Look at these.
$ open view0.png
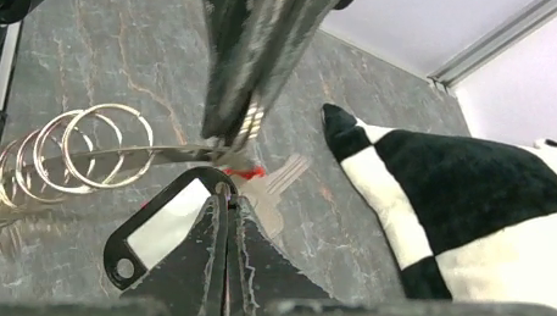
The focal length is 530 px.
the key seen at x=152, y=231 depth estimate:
6 inches
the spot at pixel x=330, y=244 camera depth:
21 inches
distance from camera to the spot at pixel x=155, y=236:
6 inches
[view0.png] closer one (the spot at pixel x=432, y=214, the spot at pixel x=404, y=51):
the spot at pixel x=432, y=214
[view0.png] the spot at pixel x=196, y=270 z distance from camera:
4 inches
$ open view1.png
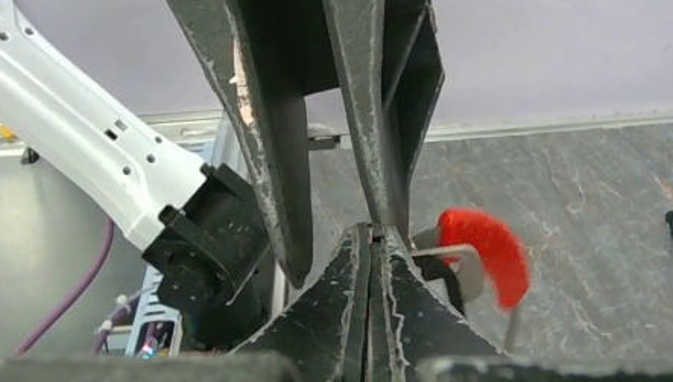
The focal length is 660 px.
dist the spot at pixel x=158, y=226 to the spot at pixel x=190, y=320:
4 inches
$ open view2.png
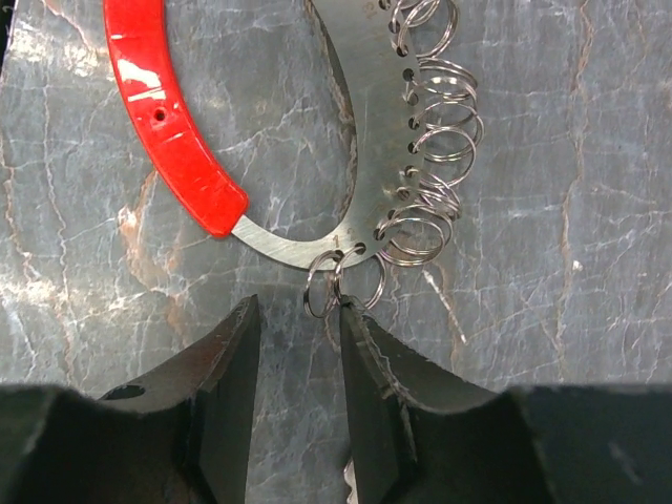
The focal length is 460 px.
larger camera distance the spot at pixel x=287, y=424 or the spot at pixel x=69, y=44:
the spot at pixel x=287, y=424
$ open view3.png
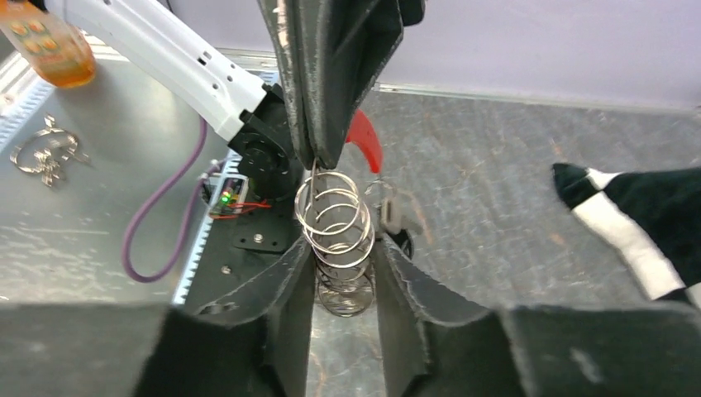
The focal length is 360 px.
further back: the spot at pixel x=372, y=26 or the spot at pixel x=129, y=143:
the spot at pixel x=129, y=143
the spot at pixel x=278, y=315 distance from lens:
3 inches
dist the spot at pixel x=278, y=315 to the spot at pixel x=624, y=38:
30 inches
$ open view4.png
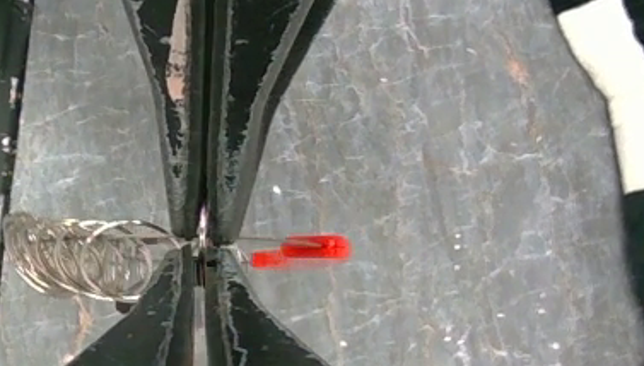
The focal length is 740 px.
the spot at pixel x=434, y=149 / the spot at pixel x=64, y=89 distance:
10 inches
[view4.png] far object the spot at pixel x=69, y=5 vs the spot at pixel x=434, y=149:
the spot at pixel x=434, y=149
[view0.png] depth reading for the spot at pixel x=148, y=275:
3 inches
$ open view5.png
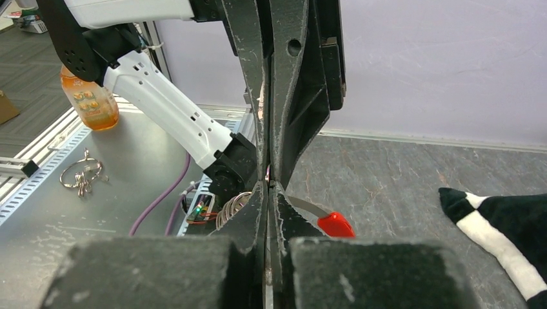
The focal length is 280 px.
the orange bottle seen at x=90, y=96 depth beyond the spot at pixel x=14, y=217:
4 inches
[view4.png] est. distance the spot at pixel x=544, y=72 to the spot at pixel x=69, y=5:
13 inches
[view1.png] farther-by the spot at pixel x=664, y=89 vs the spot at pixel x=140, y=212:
13 inches
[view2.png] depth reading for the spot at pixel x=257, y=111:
6 inches
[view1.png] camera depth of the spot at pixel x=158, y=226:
17 inches
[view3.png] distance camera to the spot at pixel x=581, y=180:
19 inches
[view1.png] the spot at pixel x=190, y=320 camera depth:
20 inches
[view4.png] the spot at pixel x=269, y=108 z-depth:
5 inches
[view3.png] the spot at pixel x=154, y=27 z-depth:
13 inches
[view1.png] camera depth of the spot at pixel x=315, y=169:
28 inches
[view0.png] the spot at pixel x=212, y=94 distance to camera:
6 inches
